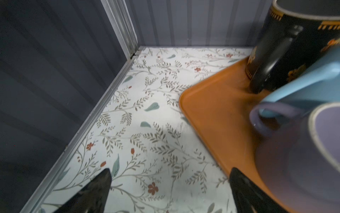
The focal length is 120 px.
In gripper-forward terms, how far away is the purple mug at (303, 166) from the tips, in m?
0.010 metres.
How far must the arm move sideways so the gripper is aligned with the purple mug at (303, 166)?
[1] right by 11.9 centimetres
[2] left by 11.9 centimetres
[1]
